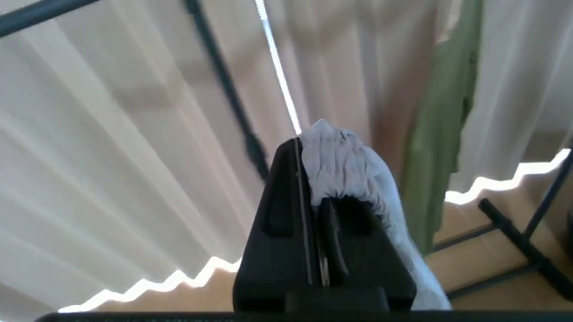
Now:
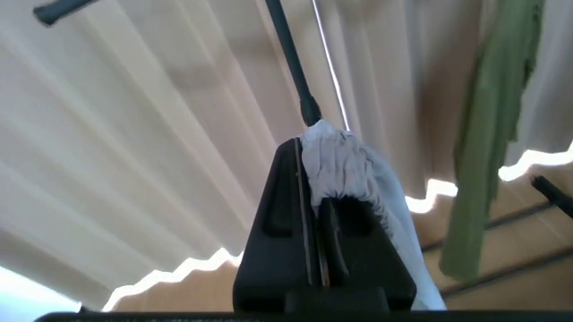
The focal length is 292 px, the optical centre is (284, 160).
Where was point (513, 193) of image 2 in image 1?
[462, 216]
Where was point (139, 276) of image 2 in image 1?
[86, 297]
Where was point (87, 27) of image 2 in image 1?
[23, 45]
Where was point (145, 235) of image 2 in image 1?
[93, 255]
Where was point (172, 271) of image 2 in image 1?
[124, 291]
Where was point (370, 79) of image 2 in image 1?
[326, 107]
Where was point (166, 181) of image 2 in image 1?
[115, 201]
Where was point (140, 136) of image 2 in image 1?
[84, 156]
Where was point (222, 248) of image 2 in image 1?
[178, 270]
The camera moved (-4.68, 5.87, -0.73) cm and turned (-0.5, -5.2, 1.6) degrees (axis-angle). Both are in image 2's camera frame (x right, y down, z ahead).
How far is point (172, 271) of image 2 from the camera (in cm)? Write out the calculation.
In image 1: (124, 291)
Lens distortion: small
Corrected for the turn = (124, 291) rotated by (0.5, 5.2, -1.6) degrees = (161, 286)
Disparity in y = 286 - 271 = 15 px
Pixels from centre = 286 - 160 = 126 px
Depth = (focal length * move down - pixels from centre * move ahead) / disparity = (292 * 5.87 - 126 * (-0.73)) / 15 = (1714.04 - (-91.98)) / 15 = 1806.02 / 15 = 120.4 cm
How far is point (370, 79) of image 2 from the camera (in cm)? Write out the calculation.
In image 1: (326, 107)
Lens distortion: small
Corrected for the turn = (326, 107) rotated by (0.5, 5.2, -1.6) degrees = (352, 102)
Disparity in y = 102 - 79 = 23 px
Pixels from centre = 102 - 160 = -58 px
Depth = (focal length * move down - pixels from centre * move ahead) / disparity = (292 * 5.87 - (-58) * (-0.73)) / 23 = (1714.04 - 42.34) / 23 = 1671.7 / 23 = 72.7 cm
